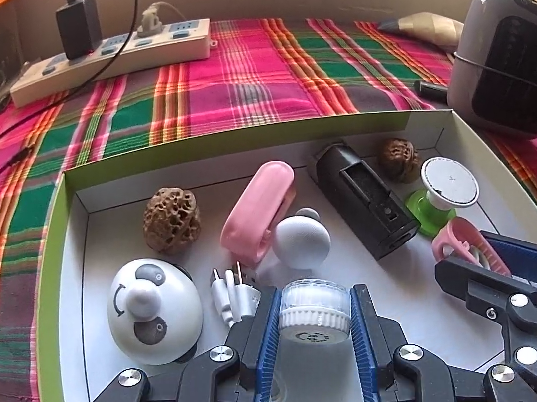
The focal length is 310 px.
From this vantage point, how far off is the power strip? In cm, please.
24.9
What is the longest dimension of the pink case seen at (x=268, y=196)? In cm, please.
5.1
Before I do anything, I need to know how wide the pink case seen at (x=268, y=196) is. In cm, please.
2.0
